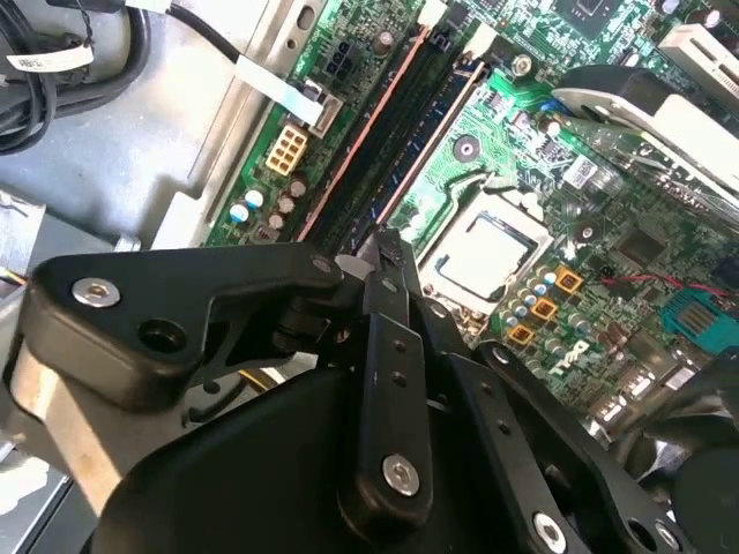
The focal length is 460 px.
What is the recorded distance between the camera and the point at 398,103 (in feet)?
0.61

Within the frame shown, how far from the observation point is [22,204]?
0.529ft

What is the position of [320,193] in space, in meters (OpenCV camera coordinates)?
(-0.020, -0.035, 0.191)

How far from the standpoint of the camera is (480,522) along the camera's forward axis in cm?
6.9

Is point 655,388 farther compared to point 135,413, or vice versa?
point 655,388

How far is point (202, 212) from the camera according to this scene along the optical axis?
0.22 metres

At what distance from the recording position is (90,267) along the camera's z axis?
0.07m

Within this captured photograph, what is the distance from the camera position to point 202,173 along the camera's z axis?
0.712 feet

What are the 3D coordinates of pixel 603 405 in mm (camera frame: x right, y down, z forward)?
(139, 77, 268)

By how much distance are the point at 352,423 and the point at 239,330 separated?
0.04 metres

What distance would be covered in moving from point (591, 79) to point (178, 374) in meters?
0.15

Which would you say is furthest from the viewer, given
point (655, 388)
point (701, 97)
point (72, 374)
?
point (655, 388)

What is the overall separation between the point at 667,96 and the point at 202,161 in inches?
7.28

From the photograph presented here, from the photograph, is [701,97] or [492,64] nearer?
[492,64]

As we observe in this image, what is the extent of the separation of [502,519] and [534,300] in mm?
180

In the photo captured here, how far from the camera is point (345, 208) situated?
0.21 meters

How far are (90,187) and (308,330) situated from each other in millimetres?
172

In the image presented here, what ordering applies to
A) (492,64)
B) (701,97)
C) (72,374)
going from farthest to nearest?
(701,97)
(492,64)
(72,374)

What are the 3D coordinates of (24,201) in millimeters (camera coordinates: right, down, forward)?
(-123, -27, 161)

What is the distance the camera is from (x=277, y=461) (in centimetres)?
6.4

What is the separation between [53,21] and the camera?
0.18 meters

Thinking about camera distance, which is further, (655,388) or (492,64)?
(655,388)

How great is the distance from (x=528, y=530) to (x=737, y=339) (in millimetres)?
213
